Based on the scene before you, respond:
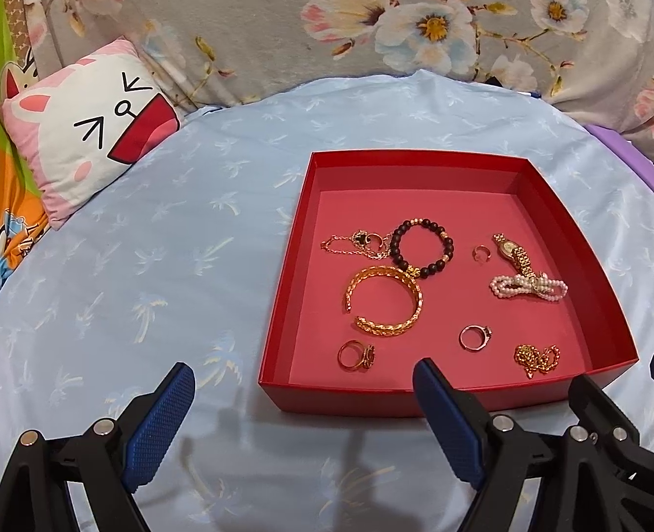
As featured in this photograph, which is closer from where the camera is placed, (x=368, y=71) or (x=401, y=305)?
(x=401, y=305)

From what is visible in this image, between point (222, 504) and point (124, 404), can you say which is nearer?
point (222, 504)

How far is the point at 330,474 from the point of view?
0.144 m

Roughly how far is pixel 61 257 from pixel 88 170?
7.30 inches

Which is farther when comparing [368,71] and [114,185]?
[368,71]

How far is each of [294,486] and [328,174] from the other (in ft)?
0.934

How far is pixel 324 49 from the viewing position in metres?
0.518

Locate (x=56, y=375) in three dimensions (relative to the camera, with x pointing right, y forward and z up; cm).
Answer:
(-26.5, 19.3, -10.7)

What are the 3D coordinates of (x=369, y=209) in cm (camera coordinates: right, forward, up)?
(4.4, 30.1, 5.7)

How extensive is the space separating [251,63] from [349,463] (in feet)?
2.296

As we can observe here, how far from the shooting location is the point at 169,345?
0.707 ft

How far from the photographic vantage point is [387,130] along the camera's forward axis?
436 millimetres

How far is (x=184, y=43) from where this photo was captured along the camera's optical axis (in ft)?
1.546

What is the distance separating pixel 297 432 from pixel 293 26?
0.663m

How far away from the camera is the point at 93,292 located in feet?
0.872

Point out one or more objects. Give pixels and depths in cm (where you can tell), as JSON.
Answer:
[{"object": "shallow red cardboard tray", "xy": [448, 303], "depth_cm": 21.6}, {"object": "smooth pale blue cloth", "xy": [164, 234], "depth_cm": 31.7}, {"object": "soft cat-face cushion", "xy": [90, 131], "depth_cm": 39.1}, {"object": "dark round-beaded bracelet", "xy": [421, 252]}, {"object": "woven gold bangle", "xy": [383, 301]}, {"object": "looped pearl strand", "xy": [528, 289]}]

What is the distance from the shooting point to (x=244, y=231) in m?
0.301

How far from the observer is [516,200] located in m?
0.294
